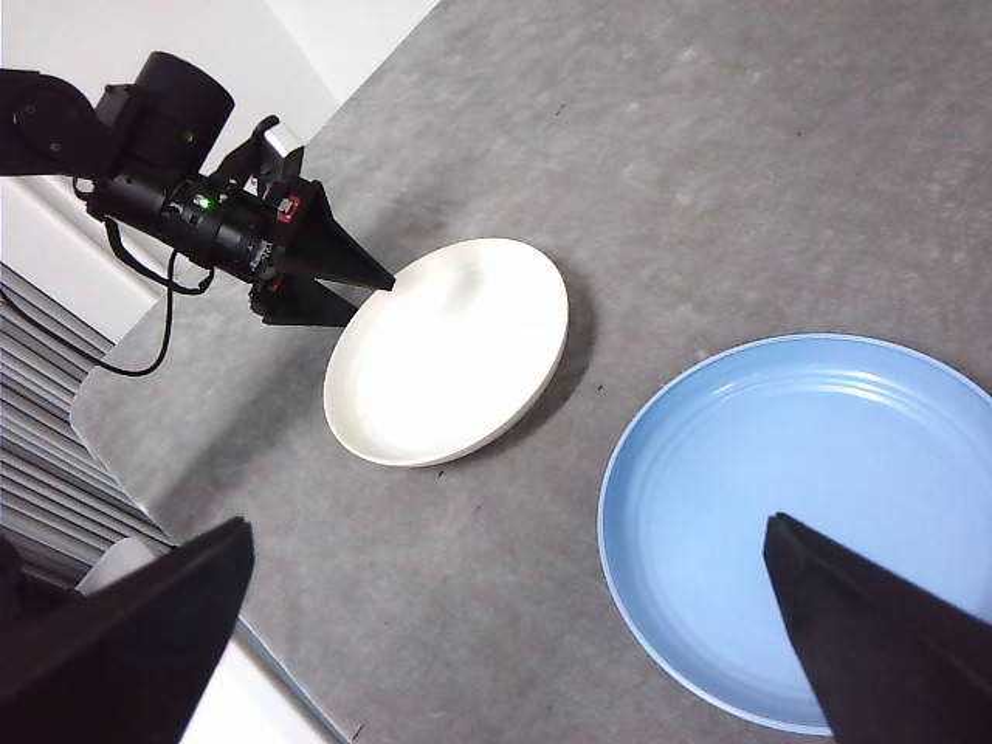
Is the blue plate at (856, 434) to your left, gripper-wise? no
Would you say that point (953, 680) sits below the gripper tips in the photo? yes
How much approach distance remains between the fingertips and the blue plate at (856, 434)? 0.217 meters
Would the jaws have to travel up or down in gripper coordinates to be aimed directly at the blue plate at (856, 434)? down
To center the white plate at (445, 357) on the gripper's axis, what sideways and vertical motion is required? left by 0.047 meters; down by 0.108 meters
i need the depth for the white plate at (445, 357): 0.523 meters
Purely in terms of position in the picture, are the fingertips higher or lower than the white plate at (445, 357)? lower
